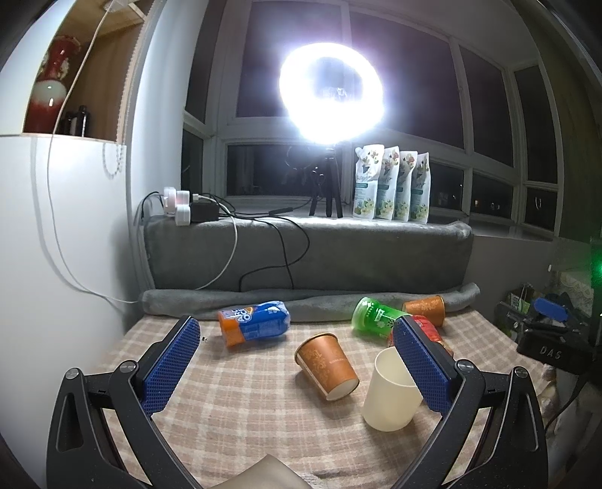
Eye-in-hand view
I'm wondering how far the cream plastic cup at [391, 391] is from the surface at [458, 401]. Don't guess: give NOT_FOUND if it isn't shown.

18.3 centimetres

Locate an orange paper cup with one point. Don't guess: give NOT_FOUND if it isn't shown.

[327, 365]

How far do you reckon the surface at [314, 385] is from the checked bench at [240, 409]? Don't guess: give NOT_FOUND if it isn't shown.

10.7 centimetres

